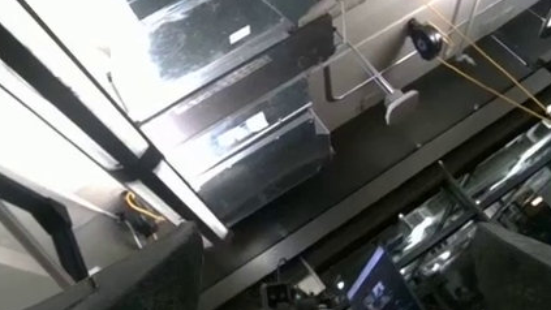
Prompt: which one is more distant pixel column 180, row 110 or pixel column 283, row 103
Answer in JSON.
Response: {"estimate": "pixel column 283, row 103"}

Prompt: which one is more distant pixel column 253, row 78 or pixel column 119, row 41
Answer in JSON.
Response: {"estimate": "pixel column 253, row 78"}

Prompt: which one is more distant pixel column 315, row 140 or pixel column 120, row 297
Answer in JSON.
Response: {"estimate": "pixel column 315, row 140"}

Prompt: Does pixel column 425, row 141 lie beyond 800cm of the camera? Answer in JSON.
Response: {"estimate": false}

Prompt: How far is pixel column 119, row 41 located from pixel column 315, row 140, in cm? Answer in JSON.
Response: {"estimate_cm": 198}

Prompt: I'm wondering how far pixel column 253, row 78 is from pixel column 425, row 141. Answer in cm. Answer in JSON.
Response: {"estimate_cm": 184}

